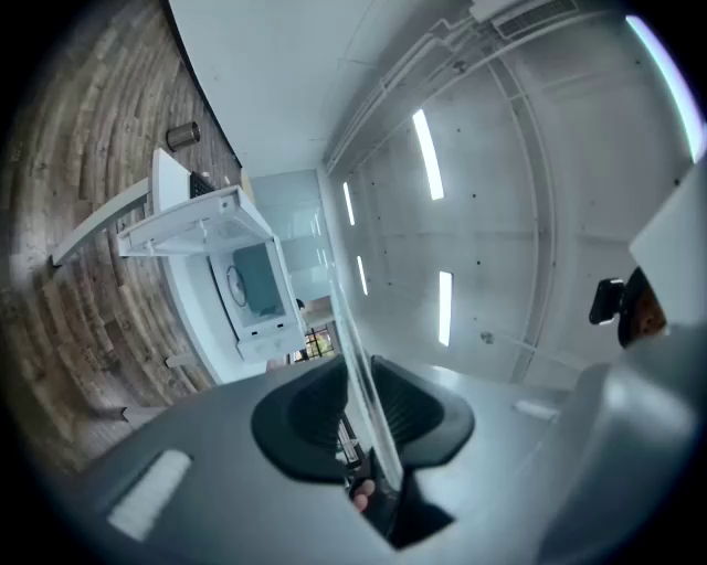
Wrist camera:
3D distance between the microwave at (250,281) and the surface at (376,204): 4.41 m
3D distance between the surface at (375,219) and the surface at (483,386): 4.82 m
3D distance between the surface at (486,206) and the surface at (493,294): 1.28 m
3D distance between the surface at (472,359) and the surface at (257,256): 3.65 m
